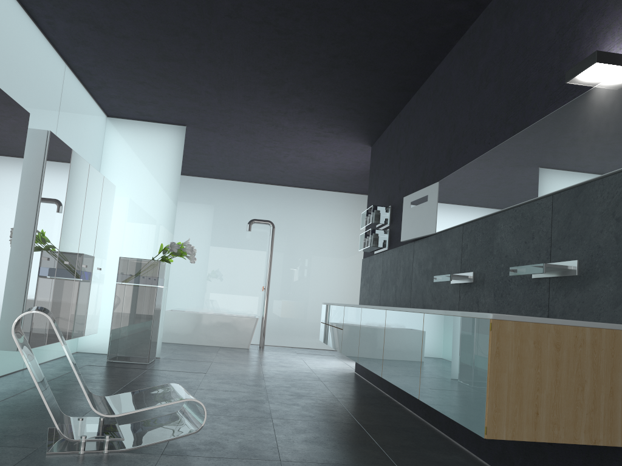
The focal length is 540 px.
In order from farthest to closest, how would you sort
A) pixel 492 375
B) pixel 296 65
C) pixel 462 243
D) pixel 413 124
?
pixel 413 124 > pixel 296 65 > pixel 462 243 > pixel 492 375

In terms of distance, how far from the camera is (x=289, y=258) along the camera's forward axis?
41.7ft

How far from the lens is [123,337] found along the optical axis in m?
7.66

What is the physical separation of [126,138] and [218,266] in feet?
14.6

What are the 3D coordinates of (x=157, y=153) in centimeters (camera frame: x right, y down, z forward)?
(-249, -148, 876)

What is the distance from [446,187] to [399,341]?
6.54 feet

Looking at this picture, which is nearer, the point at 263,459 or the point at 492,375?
the point at 492,375

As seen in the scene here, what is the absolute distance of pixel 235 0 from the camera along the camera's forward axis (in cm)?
500

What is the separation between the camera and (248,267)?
12561 millimetres

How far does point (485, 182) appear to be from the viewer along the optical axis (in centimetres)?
434

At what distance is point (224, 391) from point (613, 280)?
4.37 metres

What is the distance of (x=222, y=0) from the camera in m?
5.02

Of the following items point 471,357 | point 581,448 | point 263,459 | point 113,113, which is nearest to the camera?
point 471,357

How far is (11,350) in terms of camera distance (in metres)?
5.21

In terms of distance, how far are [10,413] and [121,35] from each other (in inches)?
157

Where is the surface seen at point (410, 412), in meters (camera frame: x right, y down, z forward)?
(1.05, 1.78, 5.71)

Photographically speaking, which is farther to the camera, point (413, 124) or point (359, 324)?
point (413, 124)

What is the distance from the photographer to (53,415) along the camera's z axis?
11.0 ft

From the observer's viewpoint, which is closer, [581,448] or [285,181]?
[581,448]

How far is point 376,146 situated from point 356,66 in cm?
270

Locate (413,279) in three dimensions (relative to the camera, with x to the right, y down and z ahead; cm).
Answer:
(116, 39, 604)

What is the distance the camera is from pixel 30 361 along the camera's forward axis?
3440mm

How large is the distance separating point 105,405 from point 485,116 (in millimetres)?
3745
